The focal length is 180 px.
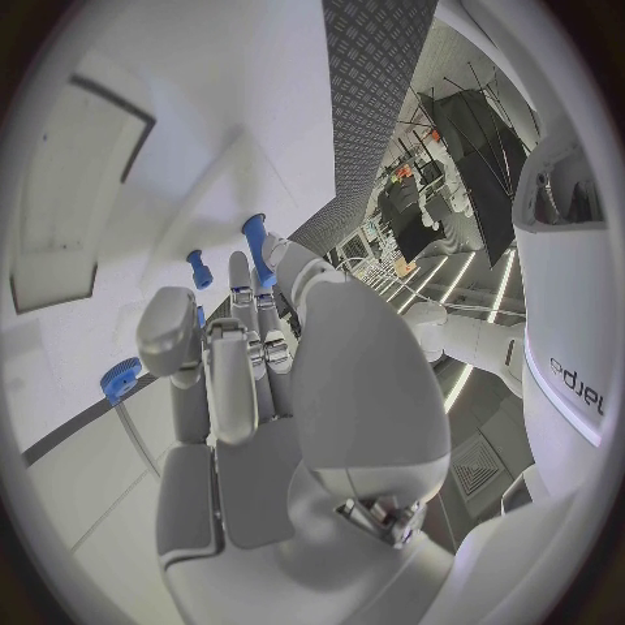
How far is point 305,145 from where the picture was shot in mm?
101

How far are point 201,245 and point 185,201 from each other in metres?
0.041

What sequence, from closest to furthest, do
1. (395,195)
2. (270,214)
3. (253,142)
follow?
(253,142)
(270,214)
(395,195)

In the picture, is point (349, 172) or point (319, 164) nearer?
point (319, 164)

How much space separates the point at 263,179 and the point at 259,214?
0.030m

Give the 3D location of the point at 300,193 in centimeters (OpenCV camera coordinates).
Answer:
(-0.6, -9.0, 15.2)

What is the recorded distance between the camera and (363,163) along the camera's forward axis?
7.03 inches

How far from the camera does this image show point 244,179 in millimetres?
91

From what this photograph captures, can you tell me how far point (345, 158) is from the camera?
0.494 ft

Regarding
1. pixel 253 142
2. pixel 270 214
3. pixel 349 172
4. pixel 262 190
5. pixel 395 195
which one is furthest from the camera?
pixel 395 195

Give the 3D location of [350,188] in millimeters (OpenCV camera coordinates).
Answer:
(66, -146, 230)

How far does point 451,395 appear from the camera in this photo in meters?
1.615

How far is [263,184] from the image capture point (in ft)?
0.354

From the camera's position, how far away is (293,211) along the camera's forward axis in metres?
0.174

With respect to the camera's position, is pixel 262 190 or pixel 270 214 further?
pixel 270 214

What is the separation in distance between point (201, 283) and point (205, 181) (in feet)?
0.177

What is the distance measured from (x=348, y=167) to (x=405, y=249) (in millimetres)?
2846

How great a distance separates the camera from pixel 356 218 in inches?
16.63

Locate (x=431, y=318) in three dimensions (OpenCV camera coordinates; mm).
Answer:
(301, 13, 358)

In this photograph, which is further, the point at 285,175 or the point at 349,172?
the point at 349,172

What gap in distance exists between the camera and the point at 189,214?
79mm

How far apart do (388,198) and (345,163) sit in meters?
1.719

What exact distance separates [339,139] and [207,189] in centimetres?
11.0
